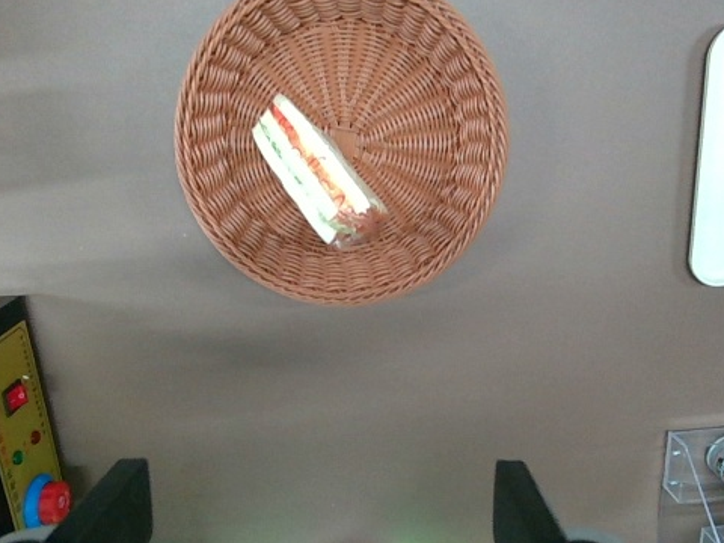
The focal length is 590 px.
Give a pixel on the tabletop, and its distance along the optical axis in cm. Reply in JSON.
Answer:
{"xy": [563, 350], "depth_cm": 64.6}

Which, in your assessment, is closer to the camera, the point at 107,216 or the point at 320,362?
the point at 107,216

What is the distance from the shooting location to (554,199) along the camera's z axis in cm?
59.9

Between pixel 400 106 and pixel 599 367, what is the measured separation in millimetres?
365

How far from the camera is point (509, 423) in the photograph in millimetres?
668

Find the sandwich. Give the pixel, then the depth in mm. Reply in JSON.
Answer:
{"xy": [317, 172], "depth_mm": 485}

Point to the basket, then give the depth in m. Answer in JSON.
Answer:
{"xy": [427, 49], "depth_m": 0.531}

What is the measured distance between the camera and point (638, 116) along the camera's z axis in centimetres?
57.9

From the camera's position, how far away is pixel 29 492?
56.8cm

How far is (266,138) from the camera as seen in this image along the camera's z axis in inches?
20.55

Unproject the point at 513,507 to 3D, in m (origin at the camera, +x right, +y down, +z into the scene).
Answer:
(0.032, 0.051, 0.124)

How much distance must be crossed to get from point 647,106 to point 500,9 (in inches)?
6.97

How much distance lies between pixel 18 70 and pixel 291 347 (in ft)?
1.213

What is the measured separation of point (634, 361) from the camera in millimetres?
653

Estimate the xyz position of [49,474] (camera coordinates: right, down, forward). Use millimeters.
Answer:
(-329, 213, 612)

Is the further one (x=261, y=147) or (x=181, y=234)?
(x=181, y=234)

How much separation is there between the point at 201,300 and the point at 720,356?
582 mm

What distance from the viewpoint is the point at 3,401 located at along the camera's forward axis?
0.543 metres

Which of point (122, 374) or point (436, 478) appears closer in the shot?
point (122, 374)

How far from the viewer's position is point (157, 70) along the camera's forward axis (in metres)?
0.548
